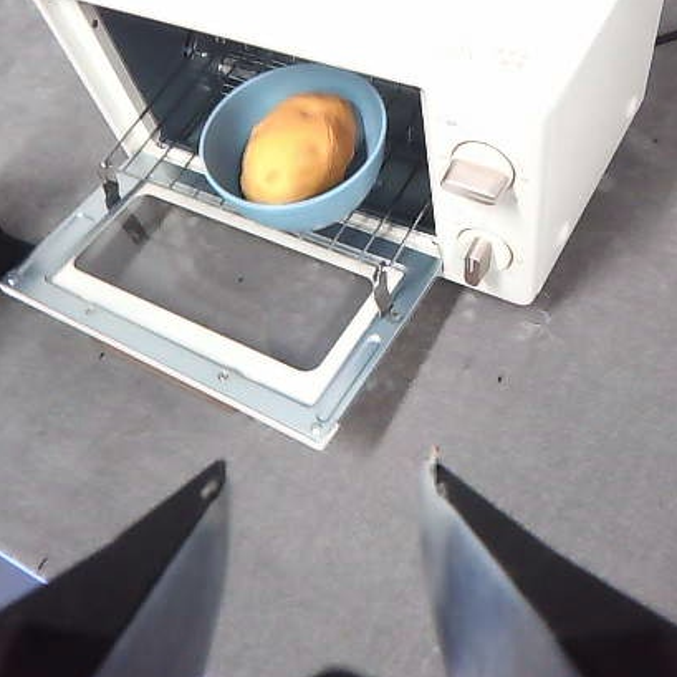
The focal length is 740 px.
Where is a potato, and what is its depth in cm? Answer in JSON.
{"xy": [300, 148], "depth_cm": 43.9}
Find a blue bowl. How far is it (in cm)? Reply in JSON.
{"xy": [225, 131], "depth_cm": 47.5}
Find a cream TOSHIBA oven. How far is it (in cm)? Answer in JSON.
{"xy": [502, 48], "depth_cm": 37.3}
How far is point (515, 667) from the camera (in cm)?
8.6
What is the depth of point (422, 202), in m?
0.546
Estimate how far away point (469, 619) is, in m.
0.101
